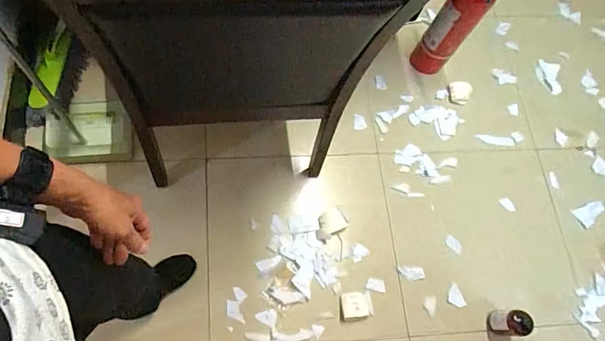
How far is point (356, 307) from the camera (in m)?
1.219
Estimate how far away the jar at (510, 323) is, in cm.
119.6
